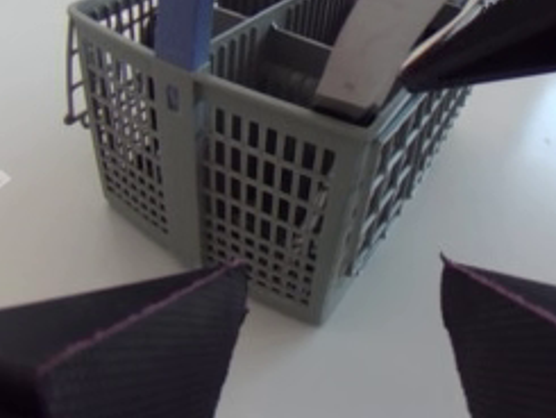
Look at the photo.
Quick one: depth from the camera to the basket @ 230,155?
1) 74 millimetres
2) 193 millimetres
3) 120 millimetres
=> 2
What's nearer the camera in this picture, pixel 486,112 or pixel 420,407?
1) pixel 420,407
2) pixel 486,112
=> 1
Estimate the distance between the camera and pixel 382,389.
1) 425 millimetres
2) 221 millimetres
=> 2
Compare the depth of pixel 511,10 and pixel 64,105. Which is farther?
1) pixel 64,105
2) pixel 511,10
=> 1
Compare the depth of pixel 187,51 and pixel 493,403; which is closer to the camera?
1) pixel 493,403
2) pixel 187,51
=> 1
